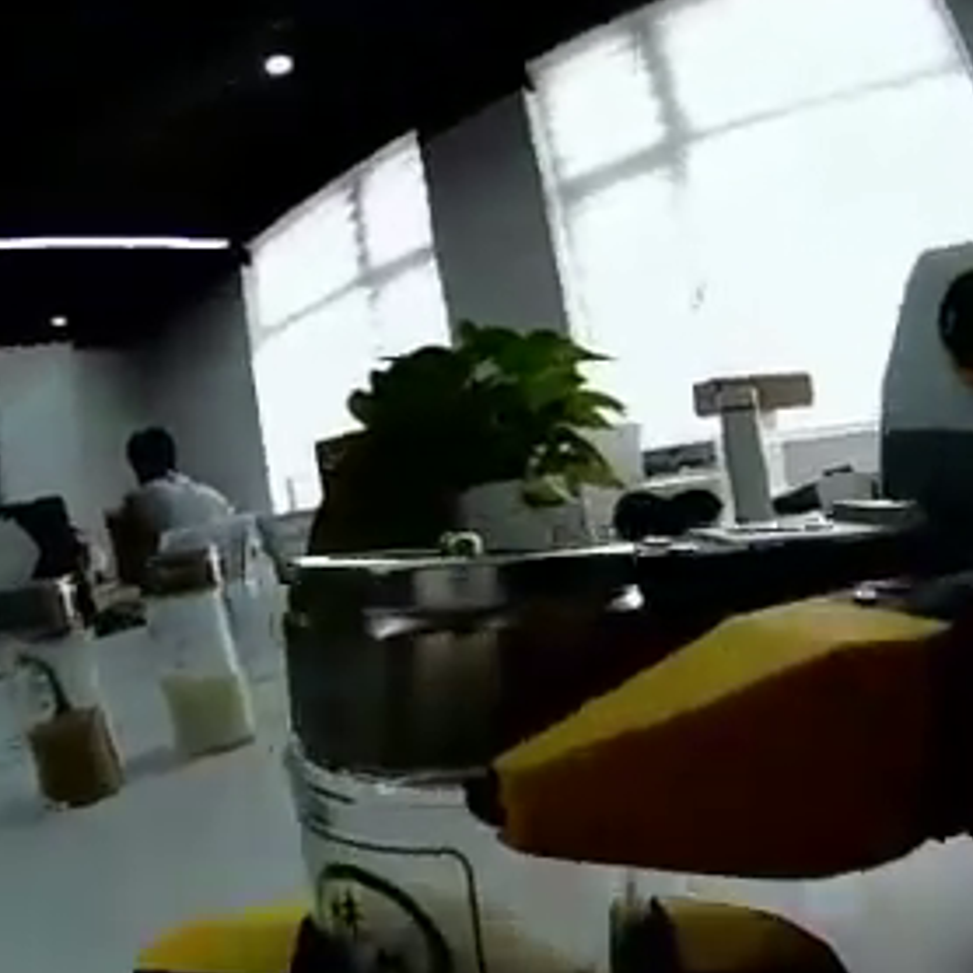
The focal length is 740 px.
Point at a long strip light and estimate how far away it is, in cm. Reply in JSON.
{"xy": [22, 243], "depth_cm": 283.8}
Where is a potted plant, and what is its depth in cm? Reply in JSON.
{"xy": [474, 442], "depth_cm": 100.4}
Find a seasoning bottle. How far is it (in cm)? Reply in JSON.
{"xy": [201, 673], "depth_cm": 40.6}
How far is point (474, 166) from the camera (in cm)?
280.0
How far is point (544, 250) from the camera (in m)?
2.662
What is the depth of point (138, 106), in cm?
258.8
